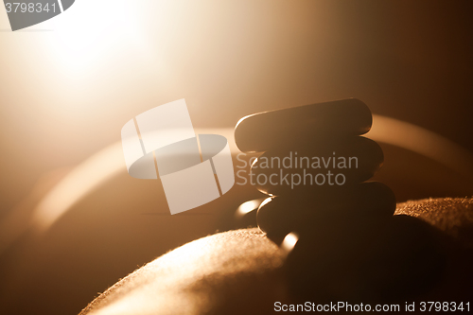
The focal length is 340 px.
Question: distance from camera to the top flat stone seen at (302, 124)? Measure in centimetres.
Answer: around 16.9cm

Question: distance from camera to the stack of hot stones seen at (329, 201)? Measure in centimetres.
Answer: around 16.8cm

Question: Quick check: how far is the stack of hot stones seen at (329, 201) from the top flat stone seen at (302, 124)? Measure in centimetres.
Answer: around 4.0cm

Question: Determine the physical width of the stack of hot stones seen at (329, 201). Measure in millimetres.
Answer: around 67mm

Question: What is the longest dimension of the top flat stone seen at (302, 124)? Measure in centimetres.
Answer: around 6.8cm

